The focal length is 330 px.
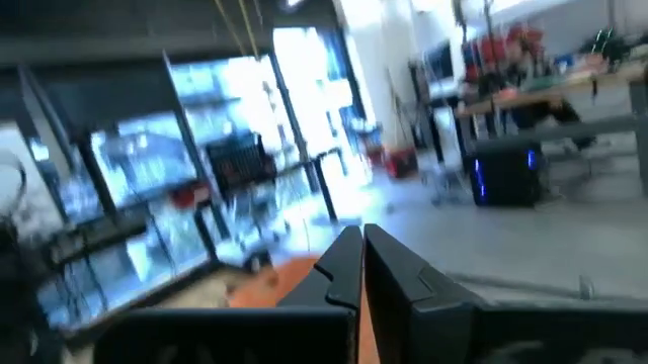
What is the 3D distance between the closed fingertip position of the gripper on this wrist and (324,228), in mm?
3468

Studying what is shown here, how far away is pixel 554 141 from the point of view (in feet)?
8.167

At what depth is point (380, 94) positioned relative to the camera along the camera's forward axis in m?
4.829

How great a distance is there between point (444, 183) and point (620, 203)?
1.668 m

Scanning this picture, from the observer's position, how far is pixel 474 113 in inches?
119.44

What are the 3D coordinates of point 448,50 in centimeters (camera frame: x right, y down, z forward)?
(128.2, -144.6, 354.3)

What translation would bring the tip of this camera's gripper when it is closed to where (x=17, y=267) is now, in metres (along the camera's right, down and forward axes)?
(-0.453, 0.101, 0.350)

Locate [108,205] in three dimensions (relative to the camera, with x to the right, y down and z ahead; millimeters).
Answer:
(-910, 94, 1336)

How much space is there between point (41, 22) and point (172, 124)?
1.322 metres

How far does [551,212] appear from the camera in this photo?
239.9cm

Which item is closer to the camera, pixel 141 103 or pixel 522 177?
pixel 522 177

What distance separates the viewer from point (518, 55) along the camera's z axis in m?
3.106

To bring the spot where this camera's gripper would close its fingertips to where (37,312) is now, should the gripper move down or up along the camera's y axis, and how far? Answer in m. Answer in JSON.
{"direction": "down", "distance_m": 0.215}

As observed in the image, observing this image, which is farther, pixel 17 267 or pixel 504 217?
pixel 504 217

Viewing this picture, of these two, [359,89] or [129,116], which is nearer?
[129,116]

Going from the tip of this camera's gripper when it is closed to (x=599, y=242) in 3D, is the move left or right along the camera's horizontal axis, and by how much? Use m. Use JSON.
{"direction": "right", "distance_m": 1.560}

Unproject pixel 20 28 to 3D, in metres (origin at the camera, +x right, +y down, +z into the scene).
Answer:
(-2.617, -1.305, 2.749)

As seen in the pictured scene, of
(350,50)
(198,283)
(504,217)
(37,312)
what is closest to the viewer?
(37,312)

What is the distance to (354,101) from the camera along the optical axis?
5.009m

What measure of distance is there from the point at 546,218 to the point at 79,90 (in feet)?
13.409

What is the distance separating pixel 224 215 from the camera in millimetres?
3770

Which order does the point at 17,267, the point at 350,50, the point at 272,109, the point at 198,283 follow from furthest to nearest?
1. the point at 350,50
2. the point at 272,109
3. the point at 198,283
4. the point at 17,267

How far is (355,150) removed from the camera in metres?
5.058

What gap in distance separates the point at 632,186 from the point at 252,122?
3.684 m

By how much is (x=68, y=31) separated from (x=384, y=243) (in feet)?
13.052

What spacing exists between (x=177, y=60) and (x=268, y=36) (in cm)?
120.5

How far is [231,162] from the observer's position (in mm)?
2419
